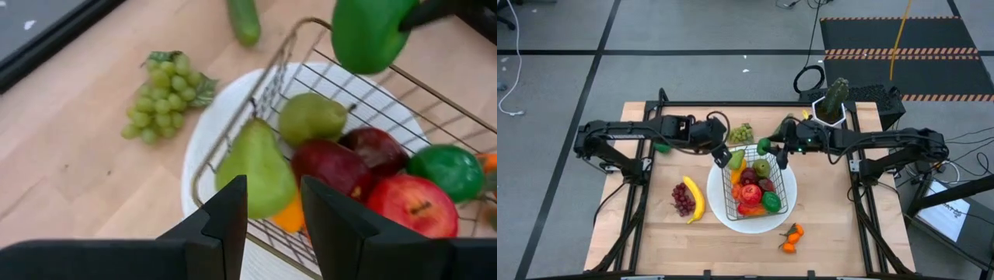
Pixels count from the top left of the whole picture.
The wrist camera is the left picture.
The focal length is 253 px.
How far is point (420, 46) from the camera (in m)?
0.426
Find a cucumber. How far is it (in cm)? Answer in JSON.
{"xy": [242, 19], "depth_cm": 35.1}
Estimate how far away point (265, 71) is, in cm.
23.6
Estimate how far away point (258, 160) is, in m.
0.217
